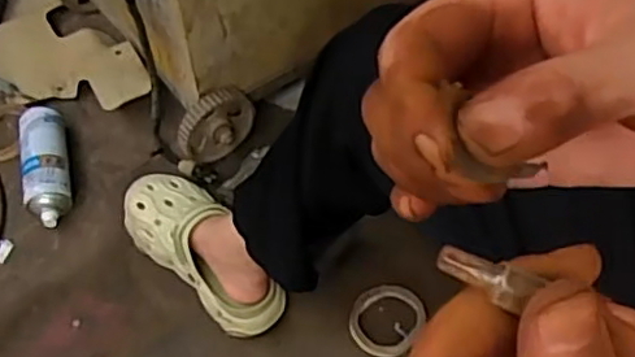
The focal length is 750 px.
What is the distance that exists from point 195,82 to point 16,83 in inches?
13.95

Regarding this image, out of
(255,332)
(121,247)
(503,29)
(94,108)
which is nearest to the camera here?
(503,29)

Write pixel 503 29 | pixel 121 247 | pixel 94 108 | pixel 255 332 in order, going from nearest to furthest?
pixel 503 29
pixel 255 332
pixel 121 247
pixel 94 108

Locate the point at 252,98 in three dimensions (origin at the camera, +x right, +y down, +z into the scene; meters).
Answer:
(-0.096, -0.119, 1.108)

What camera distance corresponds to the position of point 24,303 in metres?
1.00

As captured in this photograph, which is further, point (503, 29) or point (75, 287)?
point (75, 287)

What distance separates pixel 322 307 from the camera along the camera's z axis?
95.4 cm

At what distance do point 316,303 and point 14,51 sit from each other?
0.63m

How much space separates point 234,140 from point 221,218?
0.632 feet

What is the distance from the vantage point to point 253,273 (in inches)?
35.70

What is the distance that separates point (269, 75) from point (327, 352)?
401 millimetres

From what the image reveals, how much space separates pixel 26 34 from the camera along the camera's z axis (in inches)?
46.87

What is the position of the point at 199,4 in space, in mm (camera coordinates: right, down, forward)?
(-147, -216, 931)

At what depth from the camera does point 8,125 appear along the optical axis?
115.6 centimetres

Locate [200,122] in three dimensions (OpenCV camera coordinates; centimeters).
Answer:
(-16.1, -7.7, 103.4)

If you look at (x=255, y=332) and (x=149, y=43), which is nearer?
(x=255, y=332)

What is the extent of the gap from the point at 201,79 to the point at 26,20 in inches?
16.74

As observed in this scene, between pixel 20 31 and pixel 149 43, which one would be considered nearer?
pixel 149 43

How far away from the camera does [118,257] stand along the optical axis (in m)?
1.04

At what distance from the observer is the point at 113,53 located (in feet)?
3.85

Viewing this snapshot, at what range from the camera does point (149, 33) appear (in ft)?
3.39

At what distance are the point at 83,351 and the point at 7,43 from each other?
52.0 cm

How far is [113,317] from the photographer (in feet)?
3.27
